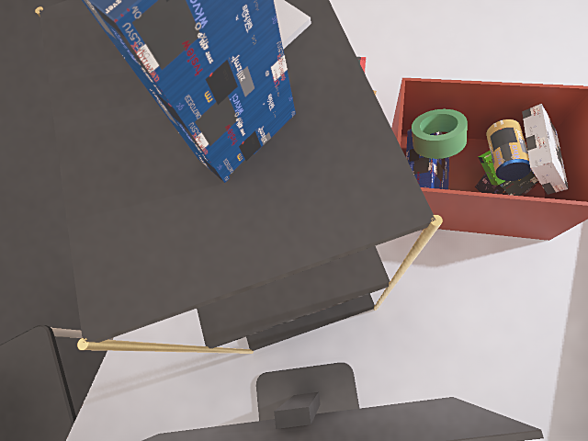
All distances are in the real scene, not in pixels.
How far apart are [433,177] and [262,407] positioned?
0.632 meters

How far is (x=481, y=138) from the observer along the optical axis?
102.1 cm

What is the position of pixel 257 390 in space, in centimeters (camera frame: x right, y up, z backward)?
(-8.1, -38.0, -88.7)

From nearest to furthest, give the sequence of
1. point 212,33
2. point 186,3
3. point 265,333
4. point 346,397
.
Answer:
point 186,3 < point 212,33 < point 346,397 < point 265,333

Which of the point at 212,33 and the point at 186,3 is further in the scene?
the point at 212,33

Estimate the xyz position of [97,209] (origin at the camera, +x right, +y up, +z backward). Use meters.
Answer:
(-0.179, 0.010, -0.362)

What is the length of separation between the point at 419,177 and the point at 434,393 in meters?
0.469

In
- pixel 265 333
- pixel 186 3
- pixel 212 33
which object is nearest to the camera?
pixel 186 3

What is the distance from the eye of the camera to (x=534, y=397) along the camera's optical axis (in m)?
0.831

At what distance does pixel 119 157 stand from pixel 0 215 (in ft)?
7.068

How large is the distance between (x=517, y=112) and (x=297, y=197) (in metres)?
0.784

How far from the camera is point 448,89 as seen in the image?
86.3 centimetres

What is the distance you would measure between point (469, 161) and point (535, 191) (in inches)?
6.59

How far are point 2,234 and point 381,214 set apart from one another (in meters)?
2.294

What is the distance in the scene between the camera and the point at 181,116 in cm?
25.7

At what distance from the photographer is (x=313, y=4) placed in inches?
16.15

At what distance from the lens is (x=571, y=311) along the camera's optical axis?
875mm

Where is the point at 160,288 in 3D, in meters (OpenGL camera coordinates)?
(-0.111, -0.056, -0.331)

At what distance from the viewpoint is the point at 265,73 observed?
296 millimetres

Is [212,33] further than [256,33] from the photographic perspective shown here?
No

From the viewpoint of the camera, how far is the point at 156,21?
19.9 centimetres

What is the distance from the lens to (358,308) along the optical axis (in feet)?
3.001
